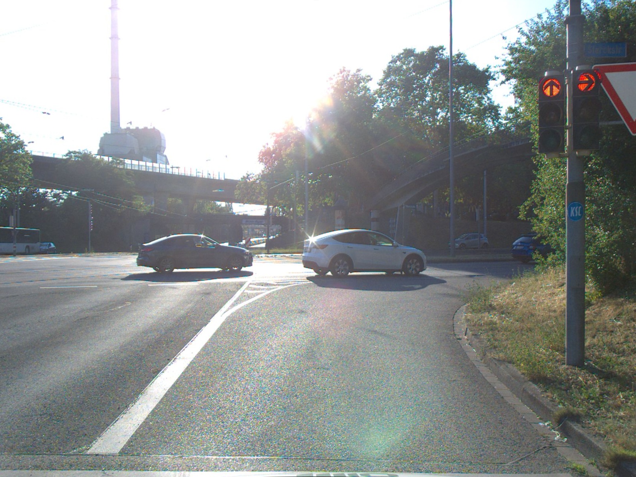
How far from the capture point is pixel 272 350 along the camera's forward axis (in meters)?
8.49

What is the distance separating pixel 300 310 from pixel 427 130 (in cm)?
6281

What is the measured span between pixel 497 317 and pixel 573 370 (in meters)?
4.10

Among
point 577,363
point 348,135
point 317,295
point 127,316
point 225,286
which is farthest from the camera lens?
point 348,135

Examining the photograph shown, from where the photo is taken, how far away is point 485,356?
8291 millimetres

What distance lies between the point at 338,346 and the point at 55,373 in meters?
3.60

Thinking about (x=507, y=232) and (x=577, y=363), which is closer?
(x=577, y=363)

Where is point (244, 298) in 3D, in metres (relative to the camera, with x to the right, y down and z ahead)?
(-1.74, 1.36, 15.19)

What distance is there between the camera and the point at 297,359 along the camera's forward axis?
7.94m

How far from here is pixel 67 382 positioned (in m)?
6.60

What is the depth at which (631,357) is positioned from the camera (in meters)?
7.11

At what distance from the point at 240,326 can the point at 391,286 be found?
8.80 metres

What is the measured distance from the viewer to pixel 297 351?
330 inches

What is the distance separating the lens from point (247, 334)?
32.1ft

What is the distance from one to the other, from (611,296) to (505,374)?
447 cm

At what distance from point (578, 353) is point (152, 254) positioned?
19.2 metres

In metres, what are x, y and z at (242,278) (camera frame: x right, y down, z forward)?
(-2.56, 1.30, 21.82)

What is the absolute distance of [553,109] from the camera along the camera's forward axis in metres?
6.96

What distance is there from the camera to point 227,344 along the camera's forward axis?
8.92m

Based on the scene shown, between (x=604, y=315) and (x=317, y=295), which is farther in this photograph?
(x=317, y=295)

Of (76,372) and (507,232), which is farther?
(507,232)

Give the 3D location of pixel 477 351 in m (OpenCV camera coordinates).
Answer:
(2.16, 1.46, 8.73)

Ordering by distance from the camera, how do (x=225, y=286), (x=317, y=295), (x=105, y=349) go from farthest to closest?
(x=225, y=286)
(x=317, y=295)
(x=105, y=349)
